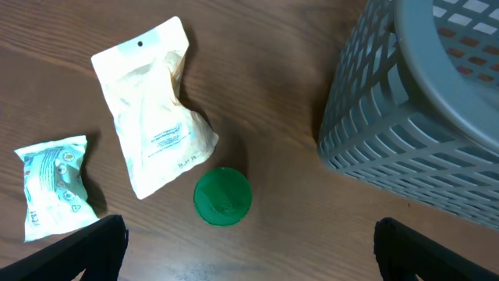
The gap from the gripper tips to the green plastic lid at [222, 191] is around 7.5 inches.
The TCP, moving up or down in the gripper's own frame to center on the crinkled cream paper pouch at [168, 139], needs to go 2.9 inches down.
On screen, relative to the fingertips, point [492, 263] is lower.
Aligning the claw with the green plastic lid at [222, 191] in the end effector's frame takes 1.2 inches to the left and 4.0 inches down.
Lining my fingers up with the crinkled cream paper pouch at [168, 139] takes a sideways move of 4.3 inches to the left.
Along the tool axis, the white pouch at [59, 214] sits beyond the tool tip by 6.1 inches.
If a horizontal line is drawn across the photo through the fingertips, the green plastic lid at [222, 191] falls above it.
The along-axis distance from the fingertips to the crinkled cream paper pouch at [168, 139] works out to 9.1 inches.
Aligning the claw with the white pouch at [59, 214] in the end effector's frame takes 8.9 inches to the left and 5.3 inches down.
